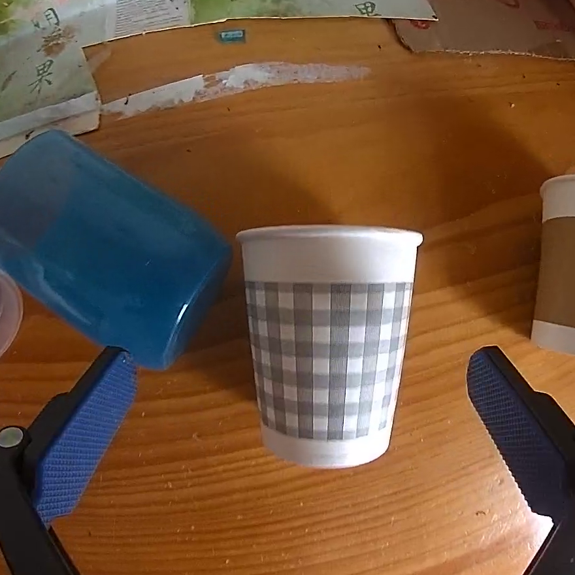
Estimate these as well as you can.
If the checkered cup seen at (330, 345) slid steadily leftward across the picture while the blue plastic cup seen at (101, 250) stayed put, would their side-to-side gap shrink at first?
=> yes
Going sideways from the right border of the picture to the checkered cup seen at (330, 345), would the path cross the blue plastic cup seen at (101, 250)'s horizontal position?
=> no
